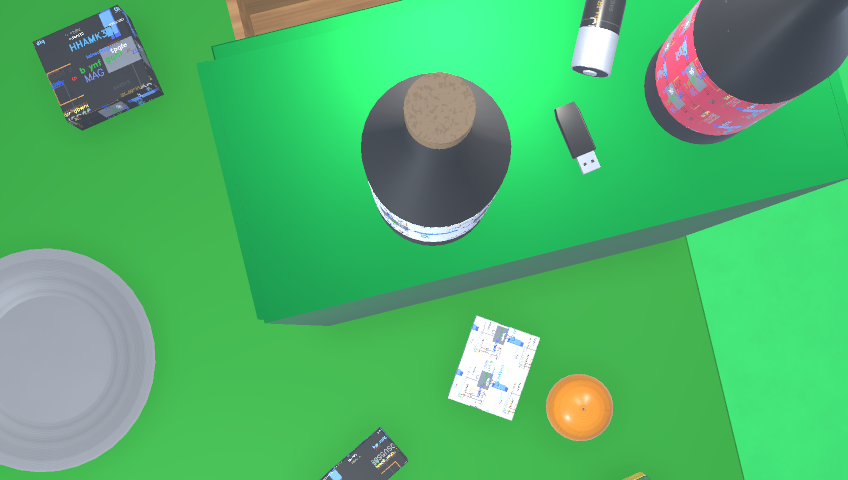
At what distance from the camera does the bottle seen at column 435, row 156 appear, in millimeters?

572 mm.

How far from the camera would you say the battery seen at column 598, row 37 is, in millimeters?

814 mm.

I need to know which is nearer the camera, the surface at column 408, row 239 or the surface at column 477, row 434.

The surface at column 408, row 239.

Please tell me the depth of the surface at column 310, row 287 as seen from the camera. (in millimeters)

828 mm.

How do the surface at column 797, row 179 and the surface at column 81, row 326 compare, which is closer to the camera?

The surface at column 797, row 179.

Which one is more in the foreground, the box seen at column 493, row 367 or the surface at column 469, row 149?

The surface at column 469, row 149.

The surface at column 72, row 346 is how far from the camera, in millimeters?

1420 mm.

